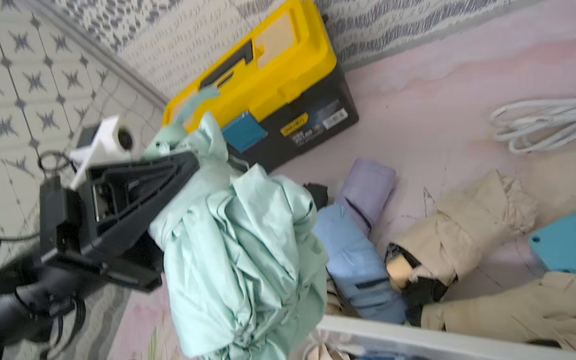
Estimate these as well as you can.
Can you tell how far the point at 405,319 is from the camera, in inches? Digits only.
14.2

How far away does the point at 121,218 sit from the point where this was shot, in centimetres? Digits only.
19.7

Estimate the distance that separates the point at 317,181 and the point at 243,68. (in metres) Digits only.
0.219

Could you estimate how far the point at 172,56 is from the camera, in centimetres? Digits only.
77.5

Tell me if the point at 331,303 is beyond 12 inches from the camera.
yep

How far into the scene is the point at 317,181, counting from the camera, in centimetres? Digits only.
56.7

